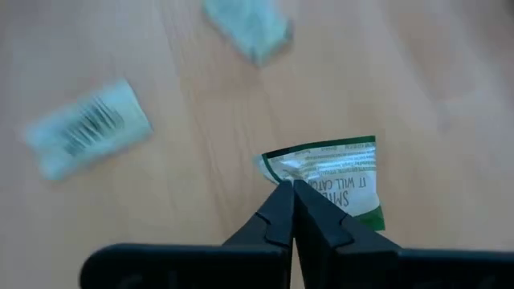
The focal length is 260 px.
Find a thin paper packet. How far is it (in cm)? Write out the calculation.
Position in the image: (100, 124)
Edges: (37, 155), (138, 106)
Span in pixels = sqrt((138 - 37)**2 + (155 - 106)**2) = 112 px
True span ~ 6.0 cm
Depth = focal length * true span / span in pixels = 260 * 6.0 / 112 = 13.9 cm
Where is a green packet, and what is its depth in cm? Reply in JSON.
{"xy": [334, 164], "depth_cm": 14.7}
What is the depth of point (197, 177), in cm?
14.4
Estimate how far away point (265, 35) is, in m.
0.165
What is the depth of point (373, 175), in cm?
14.7
